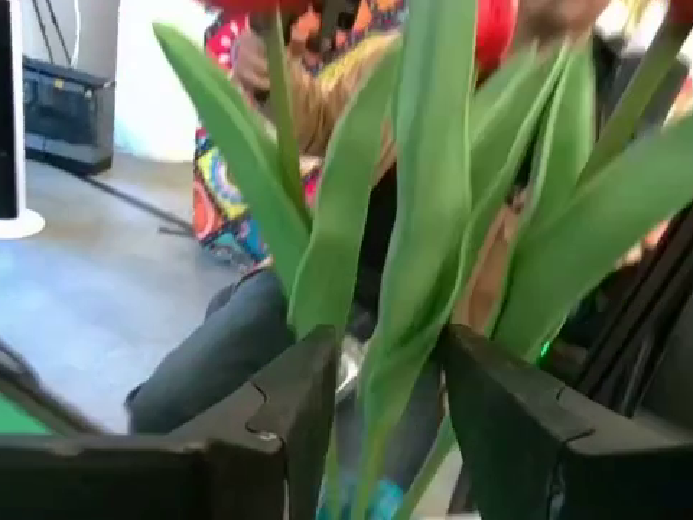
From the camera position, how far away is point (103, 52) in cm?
308.7

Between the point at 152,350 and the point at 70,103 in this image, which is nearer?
the point at 152,350

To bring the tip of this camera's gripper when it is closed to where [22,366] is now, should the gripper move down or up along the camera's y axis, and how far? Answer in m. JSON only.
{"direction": "down", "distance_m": 0.063}

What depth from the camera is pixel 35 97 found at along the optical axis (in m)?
2.641

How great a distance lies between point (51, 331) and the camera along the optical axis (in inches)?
61.24

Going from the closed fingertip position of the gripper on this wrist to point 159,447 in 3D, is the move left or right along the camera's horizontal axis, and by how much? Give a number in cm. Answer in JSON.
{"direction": "left", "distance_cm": 2.5}

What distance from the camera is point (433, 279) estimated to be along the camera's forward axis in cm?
10.7

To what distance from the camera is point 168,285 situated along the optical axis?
77.77 inches

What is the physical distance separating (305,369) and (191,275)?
2.131 metres

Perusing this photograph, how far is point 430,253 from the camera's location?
104 millimetres

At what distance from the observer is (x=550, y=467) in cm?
6.0

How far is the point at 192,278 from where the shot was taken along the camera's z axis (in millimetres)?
2074

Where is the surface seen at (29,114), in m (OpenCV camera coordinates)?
(-1.822, -0.834, 2.686)

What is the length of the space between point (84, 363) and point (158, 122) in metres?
2.136

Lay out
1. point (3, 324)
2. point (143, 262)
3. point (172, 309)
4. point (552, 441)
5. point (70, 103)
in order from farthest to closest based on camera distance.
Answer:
point (70, 103), point (143, 262), point (172, 309), point (3, 324), point (552, 441)

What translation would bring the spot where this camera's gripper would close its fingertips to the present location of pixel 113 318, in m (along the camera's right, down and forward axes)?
(-0.857, 0.192, 1.585)

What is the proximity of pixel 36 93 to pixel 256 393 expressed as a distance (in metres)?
3.232

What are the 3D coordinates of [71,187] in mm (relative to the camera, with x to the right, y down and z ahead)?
(-1497, -396, 2544)

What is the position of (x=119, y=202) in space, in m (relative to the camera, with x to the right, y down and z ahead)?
(-1.233, -0.309, 2.539)

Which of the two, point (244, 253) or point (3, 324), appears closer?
point (3, 324)

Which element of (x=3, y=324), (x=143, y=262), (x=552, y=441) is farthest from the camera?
(x=143, y=262)

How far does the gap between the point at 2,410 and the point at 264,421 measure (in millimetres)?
361

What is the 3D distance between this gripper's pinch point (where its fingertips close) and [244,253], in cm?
210.1

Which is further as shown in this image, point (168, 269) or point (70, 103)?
point (70, 103)

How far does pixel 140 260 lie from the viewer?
6.825ft

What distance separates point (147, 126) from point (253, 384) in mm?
3474

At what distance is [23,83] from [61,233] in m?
1.123
